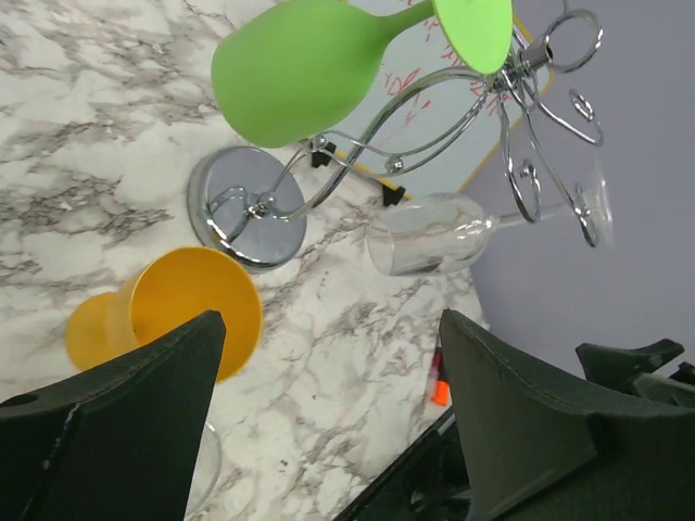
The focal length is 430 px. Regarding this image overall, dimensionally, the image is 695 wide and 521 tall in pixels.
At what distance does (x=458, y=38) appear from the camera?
0.18 metres

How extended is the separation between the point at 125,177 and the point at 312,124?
0.762 ft

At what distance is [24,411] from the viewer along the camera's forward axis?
0.07 metres

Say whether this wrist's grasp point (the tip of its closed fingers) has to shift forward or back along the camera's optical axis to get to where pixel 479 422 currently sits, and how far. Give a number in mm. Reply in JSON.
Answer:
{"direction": "back", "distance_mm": 44}

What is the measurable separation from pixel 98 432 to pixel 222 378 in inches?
7.23

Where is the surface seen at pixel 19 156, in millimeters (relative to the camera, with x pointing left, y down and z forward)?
(270, -88, 341)

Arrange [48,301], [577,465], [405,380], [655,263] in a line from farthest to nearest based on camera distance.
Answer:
1. [655,263]
2. [405,380]
3. [48,301]
4. [577,465]

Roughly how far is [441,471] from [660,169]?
1.846 ft

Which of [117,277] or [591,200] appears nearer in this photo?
[591,200]

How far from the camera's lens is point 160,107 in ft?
1.44

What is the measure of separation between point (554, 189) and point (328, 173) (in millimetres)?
413

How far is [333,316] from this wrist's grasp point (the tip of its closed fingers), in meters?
0.41

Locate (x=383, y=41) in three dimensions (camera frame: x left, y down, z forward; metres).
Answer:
(-0.018, -0.120, 0.227)

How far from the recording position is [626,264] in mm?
699

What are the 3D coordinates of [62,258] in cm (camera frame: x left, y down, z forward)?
(23.9, -0.6, 34.9)

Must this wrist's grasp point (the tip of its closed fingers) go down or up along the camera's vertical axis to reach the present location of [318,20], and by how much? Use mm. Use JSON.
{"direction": "up", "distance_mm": 147}

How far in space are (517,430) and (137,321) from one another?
0.30 meters

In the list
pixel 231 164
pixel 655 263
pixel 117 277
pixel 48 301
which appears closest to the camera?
pixel 48 301

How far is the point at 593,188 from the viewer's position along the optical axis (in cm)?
28.0

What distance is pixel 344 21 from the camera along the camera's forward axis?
0.22 metres

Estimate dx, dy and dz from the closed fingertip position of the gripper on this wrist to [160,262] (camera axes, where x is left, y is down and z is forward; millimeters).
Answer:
(105, -21, 98)

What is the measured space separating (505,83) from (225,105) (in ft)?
0.59

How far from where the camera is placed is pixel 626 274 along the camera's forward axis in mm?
703

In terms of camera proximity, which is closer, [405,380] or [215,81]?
[215,81]

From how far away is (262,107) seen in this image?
0.837ft

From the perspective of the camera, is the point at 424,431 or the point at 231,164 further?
the point at 424,431

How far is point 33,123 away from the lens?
1.161 ft
